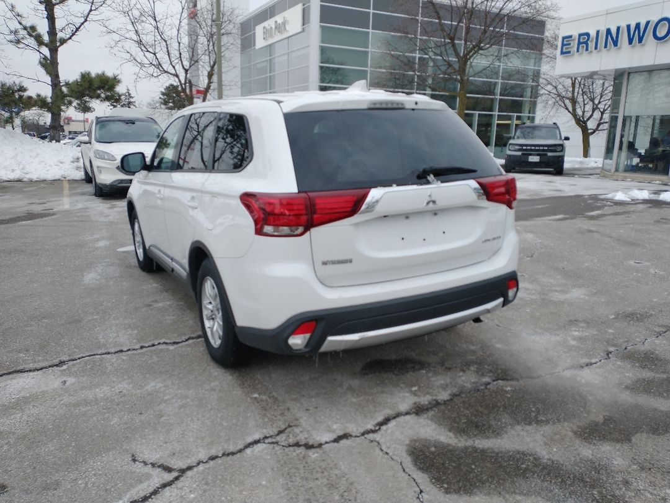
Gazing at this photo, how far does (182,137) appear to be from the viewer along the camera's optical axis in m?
4.45

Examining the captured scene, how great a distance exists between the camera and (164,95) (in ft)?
119

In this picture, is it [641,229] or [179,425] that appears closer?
[179,425]

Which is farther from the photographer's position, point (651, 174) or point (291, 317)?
point (651, 174)

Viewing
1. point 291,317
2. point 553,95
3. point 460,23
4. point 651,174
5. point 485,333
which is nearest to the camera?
point 291,317

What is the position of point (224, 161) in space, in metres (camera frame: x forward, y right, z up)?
(3.47, -0.71, 0.58)

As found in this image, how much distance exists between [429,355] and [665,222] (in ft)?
23.5

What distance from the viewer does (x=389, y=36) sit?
27.4 meters

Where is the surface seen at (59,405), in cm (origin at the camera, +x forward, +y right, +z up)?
(321, -163, -91)

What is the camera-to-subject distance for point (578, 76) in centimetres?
1956

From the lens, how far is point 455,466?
262 centimetres

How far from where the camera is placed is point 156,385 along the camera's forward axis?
3.45 meters

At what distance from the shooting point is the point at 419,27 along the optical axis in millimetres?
26109

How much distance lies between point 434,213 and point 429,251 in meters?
0.22

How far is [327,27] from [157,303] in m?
24.5

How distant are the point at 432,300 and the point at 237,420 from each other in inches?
50.5

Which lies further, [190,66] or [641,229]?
[190,66]

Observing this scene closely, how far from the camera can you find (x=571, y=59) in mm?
18859

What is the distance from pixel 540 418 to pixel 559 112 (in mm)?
32843

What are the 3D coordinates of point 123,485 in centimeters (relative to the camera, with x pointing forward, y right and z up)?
(249, -97, -108)

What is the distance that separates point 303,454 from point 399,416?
2.06ft

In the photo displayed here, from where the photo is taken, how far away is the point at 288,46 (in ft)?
95.5

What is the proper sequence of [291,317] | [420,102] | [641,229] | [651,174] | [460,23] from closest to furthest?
1. [291,317]
2. [420,102]
3. [641,229]
4. [651,174]
5. [460,23]
